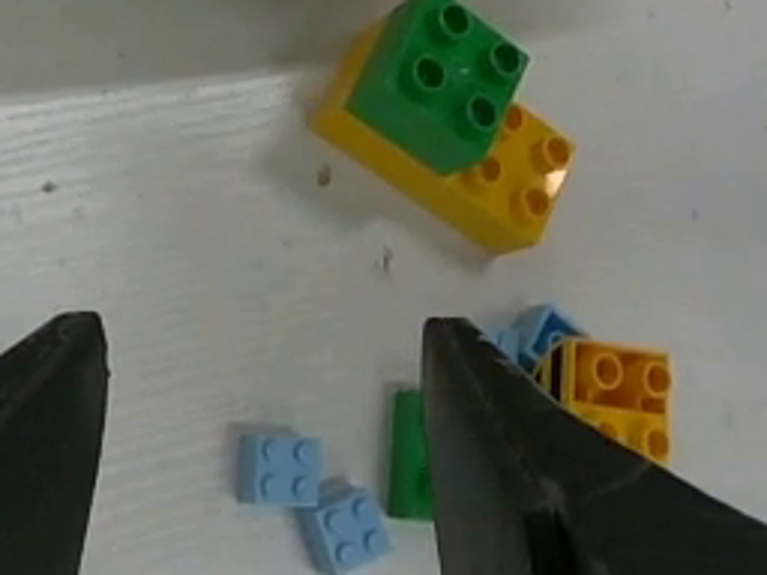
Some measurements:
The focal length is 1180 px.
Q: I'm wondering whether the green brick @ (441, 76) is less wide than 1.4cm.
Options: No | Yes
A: No
